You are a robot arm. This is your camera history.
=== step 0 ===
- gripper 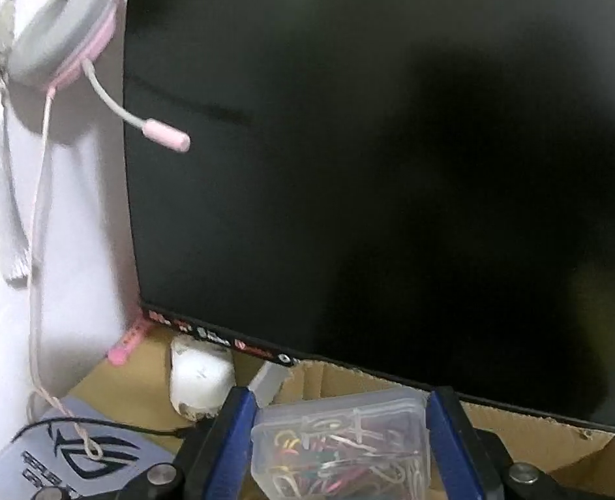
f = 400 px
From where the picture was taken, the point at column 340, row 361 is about 26 cm away.
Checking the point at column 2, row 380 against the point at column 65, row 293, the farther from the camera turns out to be the point at column 65, row 293.
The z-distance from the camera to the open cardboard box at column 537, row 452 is 21 cm.
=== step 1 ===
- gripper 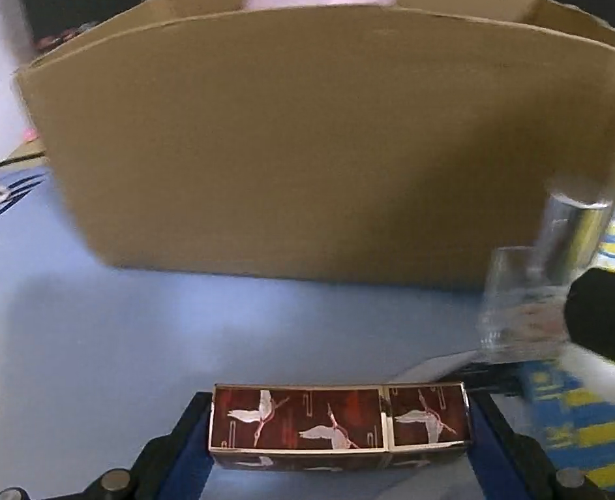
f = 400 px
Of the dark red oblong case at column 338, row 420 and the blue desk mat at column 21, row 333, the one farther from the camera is the blue desk mat.
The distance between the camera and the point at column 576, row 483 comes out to 6 cm.
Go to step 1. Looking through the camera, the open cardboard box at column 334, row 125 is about 11 cm away.
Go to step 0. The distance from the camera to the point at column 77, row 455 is 26 cm.
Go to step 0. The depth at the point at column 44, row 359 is 32 cm.
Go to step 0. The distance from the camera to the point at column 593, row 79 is 14 cm.
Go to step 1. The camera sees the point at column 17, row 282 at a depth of 18 cm.
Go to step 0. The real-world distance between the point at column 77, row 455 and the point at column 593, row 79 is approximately 42 cm.
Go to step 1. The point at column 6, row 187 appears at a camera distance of 26 cm.
